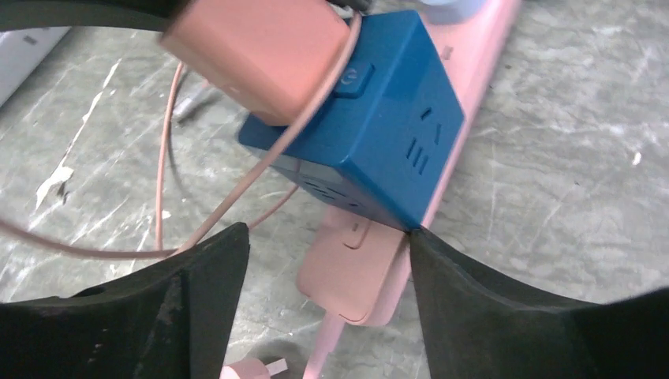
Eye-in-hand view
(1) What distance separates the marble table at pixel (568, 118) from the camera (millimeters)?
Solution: Approx. 208mm
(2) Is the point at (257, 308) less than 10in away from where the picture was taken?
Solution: Yes
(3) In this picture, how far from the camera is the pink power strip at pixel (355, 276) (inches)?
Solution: Approx. 5.9in
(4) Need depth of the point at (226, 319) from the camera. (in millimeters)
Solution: Approx. 113mm
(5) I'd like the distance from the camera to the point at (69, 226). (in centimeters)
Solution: Approx. 22.2cm
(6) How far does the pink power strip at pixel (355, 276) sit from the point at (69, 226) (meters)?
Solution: Approx. 0.199m
